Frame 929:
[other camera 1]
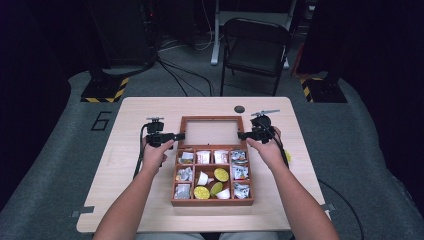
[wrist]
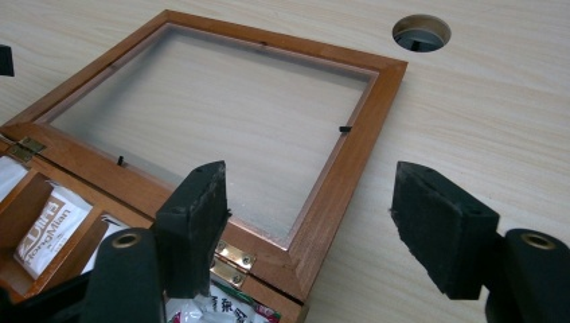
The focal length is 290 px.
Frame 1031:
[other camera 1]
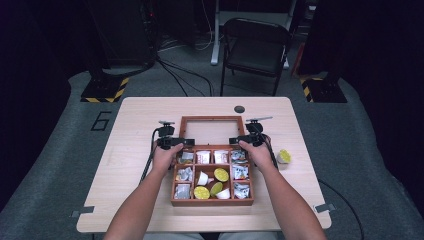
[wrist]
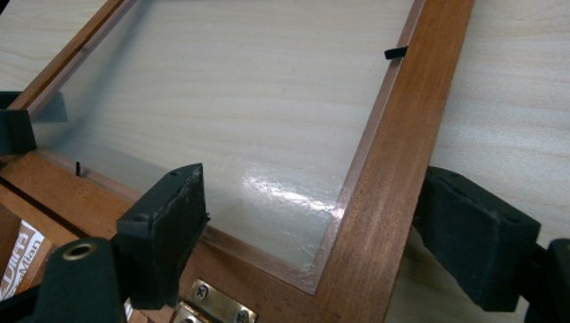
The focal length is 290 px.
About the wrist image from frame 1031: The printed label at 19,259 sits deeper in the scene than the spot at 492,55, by 2 centimetres.
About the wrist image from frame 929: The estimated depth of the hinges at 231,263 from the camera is 15 centimetres.
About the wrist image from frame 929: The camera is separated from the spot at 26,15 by 38 centimetres.
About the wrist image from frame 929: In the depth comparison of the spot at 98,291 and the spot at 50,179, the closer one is the spot at 98,291.
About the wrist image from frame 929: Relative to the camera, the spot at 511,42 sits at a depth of 25 centimetres.
